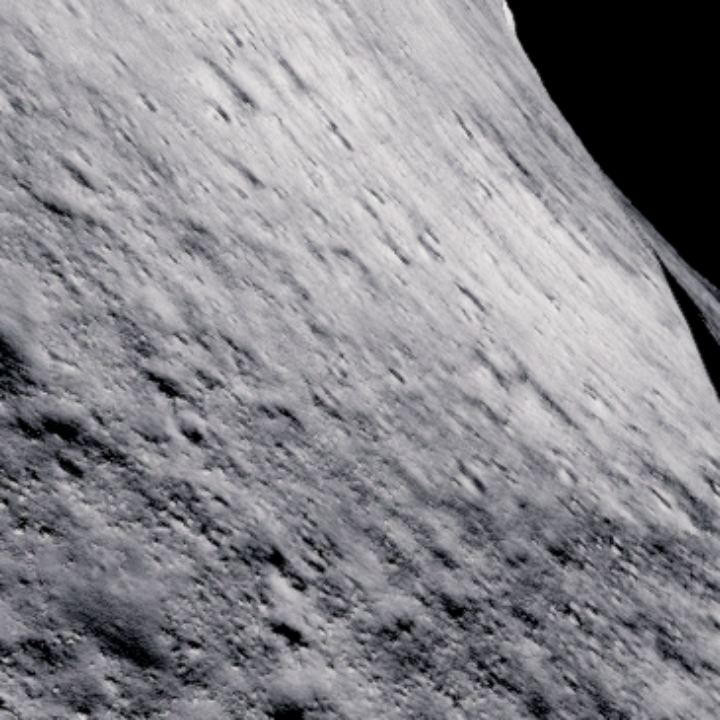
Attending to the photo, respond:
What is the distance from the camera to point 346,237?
16.3m

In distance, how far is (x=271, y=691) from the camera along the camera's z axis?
738cm

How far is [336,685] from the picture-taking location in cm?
808

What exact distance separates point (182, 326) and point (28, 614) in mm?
5546

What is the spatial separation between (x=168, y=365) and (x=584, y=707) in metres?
9.65

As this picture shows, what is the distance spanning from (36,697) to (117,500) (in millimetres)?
2553

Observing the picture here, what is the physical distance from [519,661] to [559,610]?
6.90 ft

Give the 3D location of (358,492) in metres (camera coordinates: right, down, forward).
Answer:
(-0.04, 2.40, 11.03)

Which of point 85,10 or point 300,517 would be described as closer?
point 300,517

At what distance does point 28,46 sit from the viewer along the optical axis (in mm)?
11834

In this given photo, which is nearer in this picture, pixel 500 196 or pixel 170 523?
pixel 170 523

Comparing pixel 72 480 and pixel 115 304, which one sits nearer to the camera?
pixel 72 480

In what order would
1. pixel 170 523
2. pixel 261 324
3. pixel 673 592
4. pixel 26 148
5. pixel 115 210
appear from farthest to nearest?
pixel 673 592 > pixel 261 324 > pixel 115 210 > pixel 26 148 > pixel 170 523

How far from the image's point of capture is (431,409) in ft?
47.1

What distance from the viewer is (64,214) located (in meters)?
10.3

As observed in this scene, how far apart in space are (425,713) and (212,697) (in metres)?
3.57

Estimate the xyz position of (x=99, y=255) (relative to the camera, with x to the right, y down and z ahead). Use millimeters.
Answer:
(-4167, -1603, 10268)

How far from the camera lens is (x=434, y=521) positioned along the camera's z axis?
11903mm

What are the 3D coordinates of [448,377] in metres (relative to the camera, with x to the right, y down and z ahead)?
(2.18, 0.53, 15.76)

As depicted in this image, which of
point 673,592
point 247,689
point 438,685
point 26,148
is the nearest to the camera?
point 247,689

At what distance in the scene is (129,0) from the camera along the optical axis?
49.3ft

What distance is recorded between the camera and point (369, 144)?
20.0 meters

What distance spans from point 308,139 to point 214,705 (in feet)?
47.6
